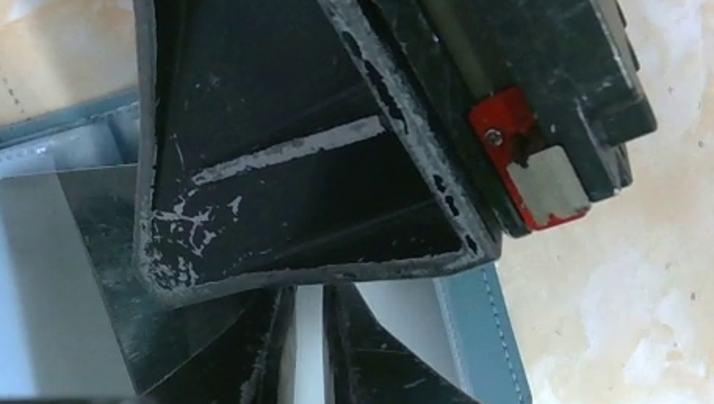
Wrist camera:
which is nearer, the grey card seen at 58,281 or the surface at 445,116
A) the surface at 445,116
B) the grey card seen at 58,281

A

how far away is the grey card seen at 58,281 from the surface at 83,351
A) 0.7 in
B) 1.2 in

A

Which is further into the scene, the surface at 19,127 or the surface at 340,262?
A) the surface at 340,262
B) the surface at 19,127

B

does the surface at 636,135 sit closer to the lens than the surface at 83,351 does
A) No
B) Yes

B

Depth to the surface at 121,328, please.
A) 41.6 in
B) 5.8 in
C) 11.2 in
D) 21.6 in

B

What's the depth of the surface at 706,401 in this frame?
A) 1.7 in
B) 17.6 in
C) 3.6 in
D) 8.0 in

D

